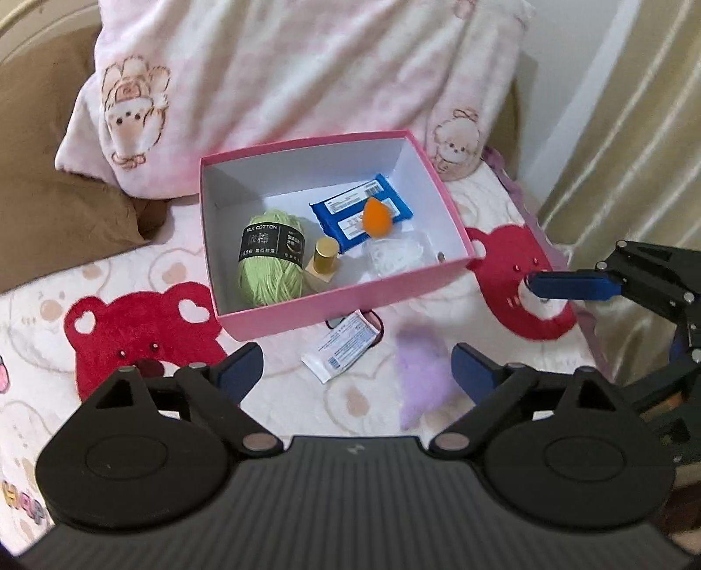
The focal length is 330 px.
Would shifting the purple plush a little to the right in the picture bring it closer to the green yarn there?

no

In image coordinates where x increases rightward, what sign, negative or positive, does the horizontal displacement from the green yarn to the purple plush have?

positive

